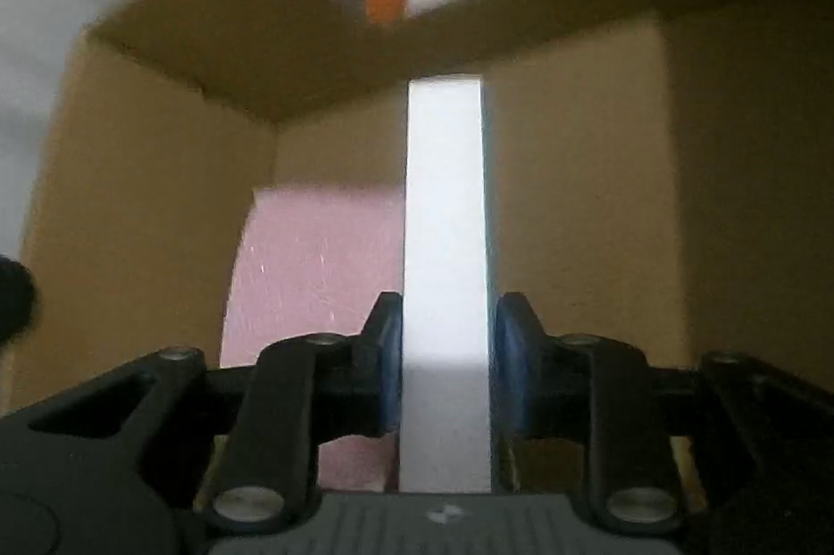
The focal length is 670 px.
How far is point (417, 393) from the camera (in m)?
0.11
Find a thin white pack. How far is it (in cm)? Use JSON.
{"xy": [445, 251], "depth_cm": 12.9}
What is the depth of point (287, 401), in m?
0.08
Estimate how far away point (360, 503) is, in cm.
5.9
